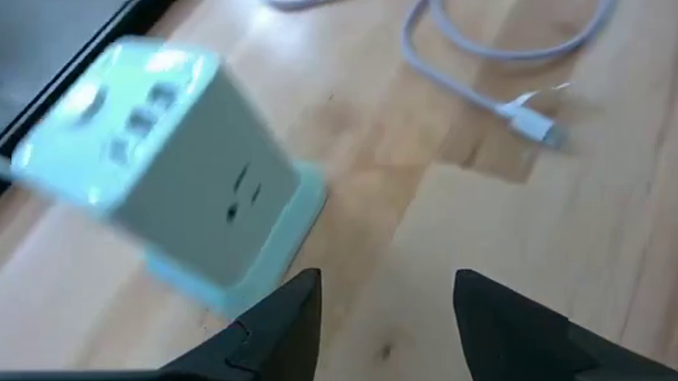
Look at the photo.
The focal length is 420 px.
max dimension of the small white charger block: 10.8 cm.
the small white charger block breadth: 6.1 cm.
